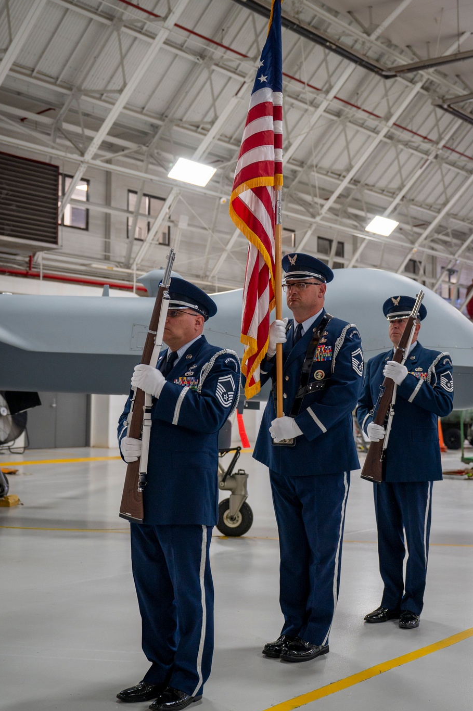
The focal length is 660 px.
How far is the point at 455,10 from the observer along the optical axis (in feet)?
44.0

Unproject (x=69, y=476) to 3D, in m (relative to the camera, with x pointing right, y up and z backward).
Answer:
(-2.90, -2.11, -11.54)

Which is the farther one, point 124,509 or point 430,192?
point 430,192

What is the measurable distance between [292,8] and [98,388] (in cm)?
915

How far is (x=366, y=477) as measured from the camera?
13.0ft

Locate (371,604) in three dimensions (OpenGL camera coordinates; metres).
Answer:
(0.90, -1.65, -4.38)

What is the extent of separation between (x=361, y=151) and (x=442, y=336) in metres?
12.5

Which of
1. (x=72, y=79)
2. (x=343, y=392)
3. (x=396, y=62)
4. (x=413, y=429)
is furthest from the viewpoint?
(x=396, y=62)

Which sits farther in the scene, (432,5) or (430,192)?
(430,192)

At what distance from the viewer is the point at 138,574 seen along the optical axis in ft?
9.48

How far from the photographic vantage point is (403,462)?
396cm

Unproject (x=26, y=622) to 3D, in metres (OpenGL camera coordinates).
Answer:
(-1.26, -1.60, -3.97)

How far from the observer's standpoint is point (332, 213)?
1912 centimetres

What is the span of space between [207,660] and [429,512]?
1823mm

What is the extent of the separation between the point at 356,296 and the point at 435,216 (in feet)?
55.0

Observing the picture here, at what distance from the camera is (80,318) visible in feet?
23.2

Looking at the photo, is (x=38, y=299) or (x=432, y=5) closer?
(x=38, y=299)

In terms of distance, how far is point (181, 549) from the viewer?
2.78 meters

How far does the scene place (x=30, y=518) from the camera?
7595mm

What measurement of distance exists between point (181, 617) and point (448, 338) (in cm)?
438

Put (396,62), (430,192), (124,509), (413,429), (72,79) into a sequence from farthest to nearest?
(430,192) > (396,62) > (72,79) > (413,429) > (124,509)

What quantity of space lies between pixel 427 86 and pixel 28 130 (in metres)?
10.3

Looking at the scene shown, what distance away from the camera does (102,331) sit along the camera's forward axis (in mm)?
6998
